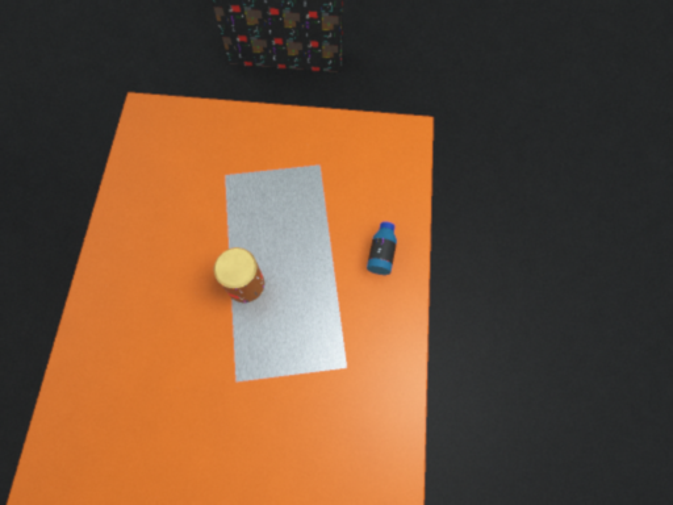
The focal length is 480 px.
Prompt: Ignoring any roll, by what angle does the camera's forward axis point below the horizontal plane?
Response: approx. 70°

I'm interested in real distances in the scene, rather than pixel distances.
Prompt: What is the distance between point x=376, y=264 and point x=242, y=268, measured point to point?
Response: approx. 24.6 centimetres

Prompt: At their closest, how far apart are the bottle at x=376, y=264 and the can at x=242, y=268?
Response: approx. 19.6 centimetres

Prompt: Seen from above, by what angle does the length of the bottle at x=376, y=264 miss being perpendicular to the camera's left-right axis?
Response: approx. 11°

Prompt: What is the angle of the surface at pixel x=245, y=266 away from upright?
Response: approx. 90°

